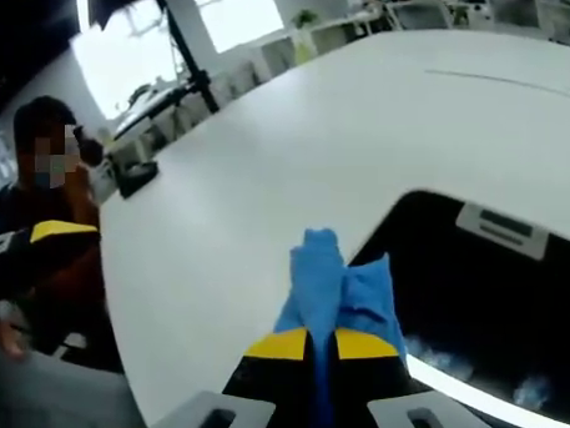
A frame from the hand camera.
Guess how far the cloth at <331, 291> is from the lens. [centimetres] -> The camera is 11.0 centimetres from the cloth at <331, 291>.
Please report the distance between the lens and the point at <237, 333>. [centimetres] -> Roughly 15.8 centimetres from the viewpoint.
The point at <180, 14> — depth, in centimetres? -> It's roughly 328.4 centimetres from the lens.
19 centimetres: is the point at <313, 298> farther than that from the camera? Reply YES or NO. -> NO
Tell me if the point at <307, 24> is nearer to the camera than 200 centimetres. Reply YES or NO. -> NO
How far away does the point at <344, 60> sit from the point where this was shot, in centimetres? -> 60.8 centimetres, roughly.
